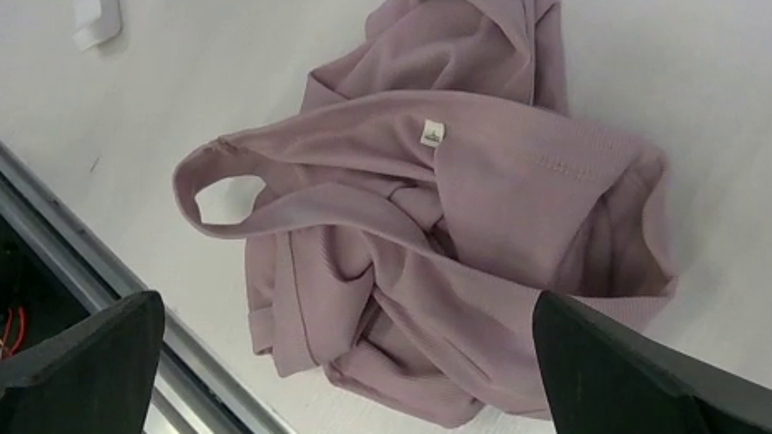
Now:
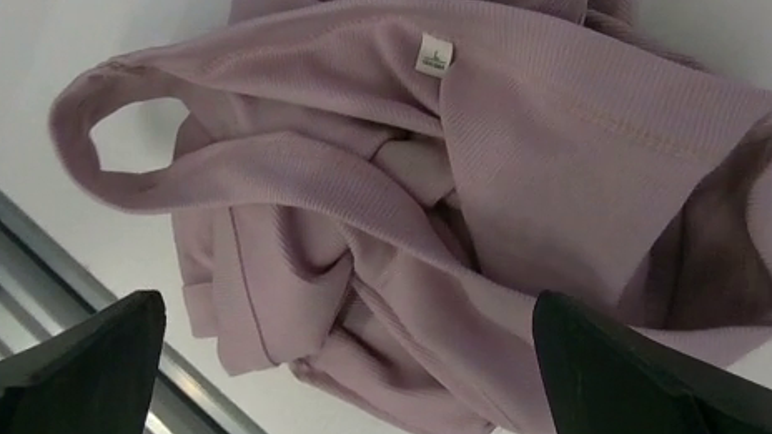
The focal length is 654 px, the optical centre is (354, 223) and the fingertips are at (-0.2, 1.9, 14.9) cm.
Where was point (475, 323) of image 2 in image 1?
[458, 306]
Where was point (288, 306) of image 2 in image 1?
[328, 307]
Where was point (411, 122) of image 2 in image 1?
[415, 173]
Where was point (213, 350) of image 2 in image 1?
[270, 361]
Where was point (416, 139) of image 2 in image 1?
[419, 186]
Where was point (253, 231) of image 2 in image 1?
[305, 254]
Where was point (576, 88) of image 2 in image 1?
[520, 142]
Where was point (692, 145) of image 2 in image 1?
[594, 173]
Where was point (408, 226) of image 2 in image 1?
[413, 237]
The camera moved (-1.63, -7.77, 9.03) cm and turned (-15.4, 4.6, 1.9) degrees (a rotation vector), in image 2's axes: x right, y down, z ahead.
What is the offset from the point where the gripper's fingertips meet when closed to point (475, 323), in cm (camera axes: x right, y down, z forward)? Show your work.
Match in image 1: (458, 306)
Lens distortion: small
Corrected for the turn = (458, 306) rotated by (15.4, -4.6, -1.9) degrees = (404, 127)
Disparity in y = 127 - 323 = -196 px
Pixels from centre = 127 - 223 = -96 px
Depth = (focal length * move down - pixels from centre * move ahead) / disparity = (654 * (-7.77) - (-96) * 9.03) / (-196) = (-5081.58 - (-866.88)) / (-196) = -4214.7 / (-196) = 21.5 cm
Right of the camera = (x - centre x) * depth / focal length = (475 - 354) * 21.5 / 654 = 4.0 cm
Down from the camera = (y - centre y) * depth / focal length = (323 - 223) * 21.5 / 654 = 3.3 cm
Offset = (right, down, depth) - fingertips = (4.0, 3.3, 21.5) - (-0.2, 1.9, 14.9) = (4.2, 1.4, 6.6) cm
Would closing now pinch that exact spot? no
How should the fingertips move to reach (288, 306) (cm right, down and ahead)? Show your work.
Match in image 1: (328, 307)
Lens distortion: small
Corrected for the turn = (328, 307) rotated by (15.4, -4.6, -1.9) degrees = (275, 132)
Disparity in y = 132 - 306 = -174 px
Pixels from centre = 132 - 223 = -91 px
Depth = (focal length * move down - pixels from centre * move ahead) / disparity = (654 * (-7.77) - (-91) * 9.03) / (-174) = (-5081.58 - (-821.73)) / (-174) = -4259.85 / (-174) = 24.5 cm
Right of the camera = (x - centre x) * depth / focal length = (288 - 354) * 24.5 / 654 = -2.5 cm
Down from the camera = (y - centre y) * depth / focal length = (306 - 223) * 24.5 / 654 = 3.1 cm
Offset = (right, down, depth) - fingertips = (-2.5, 3.1, 24.5) - (-0.2, 1.9, 14.9) = (-2.3, 1.2, 9.6) cm
Would closing now pinch that exact spot? no
